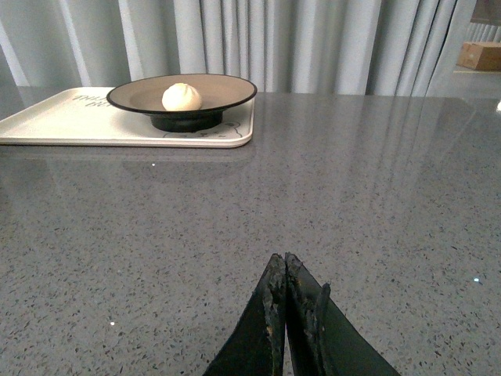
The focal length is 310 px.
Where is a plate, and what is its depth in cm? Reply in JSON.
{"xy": [223, 92], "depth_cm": 52.7}
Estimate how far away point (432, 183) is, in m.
0.344
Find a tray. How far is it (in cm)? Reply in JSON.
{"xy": [77, 117], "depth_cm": 51.8}
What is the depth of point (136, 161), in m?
0.387
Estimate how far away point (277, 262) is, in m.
0.093
